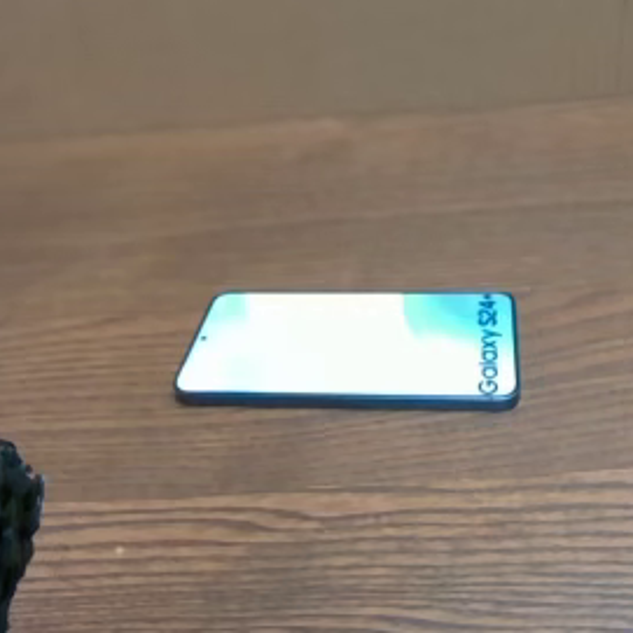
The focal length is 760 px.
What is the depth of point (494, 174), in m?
0.520
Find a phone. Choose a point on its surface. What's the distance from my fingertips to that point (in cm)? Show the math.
Where the fingertips would meet: at (394, 482), depth ≈ 9.5 cm
Phone: at (293, 349), depth ≈ 36.9 cm
Ahead = object depth − fingertip depth = 36.9 − 9.5 = 27.4 cm
Right of the fingertips ≈ -5.2 cm
Down from the fingertips ≈ 3.2 cm
Straight-line distance = √(ahead² + right² + down²) = √(27.4² + (-5.2)² + 3.2²) = 28.1 cm
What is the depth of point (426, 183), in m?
0.518
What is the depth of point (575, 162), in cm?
52.7
